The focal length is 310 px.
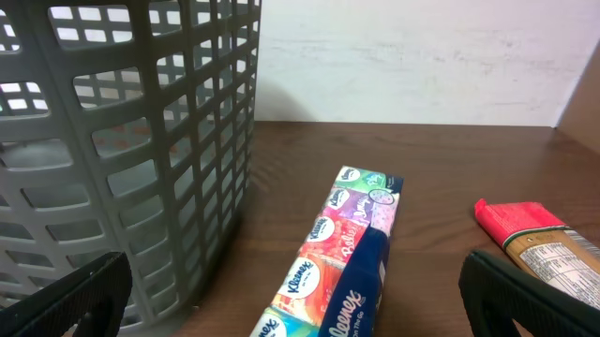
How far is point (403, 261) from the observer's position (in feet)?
1.045

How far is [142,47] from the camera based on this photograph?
0.126 metres

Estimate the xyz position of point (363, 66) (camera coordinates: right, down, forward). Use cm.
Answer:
(12.5, -19.0, 57.5)

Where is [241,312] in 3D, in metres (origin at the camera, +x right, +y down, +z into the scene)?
(-0.049, 0.128, 0.266)

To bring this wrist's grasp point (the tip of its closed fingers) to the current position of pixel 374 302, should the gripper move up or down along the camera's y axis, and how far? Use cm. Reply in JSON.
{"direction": "down", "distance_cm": 6.3}

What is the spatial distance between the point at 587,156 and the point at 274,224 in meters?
0.566

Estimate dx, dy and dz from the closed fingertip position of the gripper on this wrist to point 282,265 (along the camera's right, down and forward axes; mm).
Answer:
(-15, 66, 217)

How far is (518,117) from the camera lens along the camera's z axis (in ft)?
2.067

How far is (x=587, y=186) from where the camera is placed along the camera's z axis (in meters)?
0.446

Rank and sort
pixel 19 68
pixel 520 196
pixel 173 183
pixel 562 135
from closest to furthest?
pixel 19 68 < pixel 173 183 < pixel 520 196 < pixel 562 135

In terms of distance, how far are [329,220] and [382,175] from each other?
11.5 centimetres

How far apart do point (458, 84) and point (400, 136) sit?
0.158 metres

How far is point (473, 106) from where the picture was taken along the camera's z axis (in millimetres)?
618

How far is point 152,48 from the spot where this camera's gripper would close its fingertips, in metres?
0.114

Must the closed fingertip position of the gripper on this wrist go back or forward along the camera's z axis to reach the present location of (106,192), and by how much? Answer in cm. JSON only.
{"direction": "forward", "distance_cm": 4.4}

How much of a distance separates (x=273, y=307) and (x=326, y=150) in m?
0.349

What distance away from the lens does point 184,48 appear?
0.515 feet

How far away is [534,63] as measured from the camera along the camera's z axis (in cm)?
57.5

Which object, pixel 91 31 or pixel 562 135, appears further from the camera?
pixel 562 135

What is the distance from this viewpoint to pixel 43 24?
0.095 meters

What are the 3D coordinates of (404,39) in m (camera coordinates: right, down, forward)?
(0.195, -0.232, 0.551)

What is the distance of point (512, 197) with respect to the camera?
42.2cm

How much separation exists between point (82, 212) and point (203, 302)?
167 millimetres

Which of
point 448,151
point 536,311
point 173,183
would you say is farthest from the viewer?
point 448,151

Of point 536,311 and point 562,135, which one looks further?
point 562,135

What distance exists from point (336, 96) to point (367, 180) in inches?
11.89

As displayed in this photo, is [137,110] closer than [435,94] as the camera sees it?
Yes
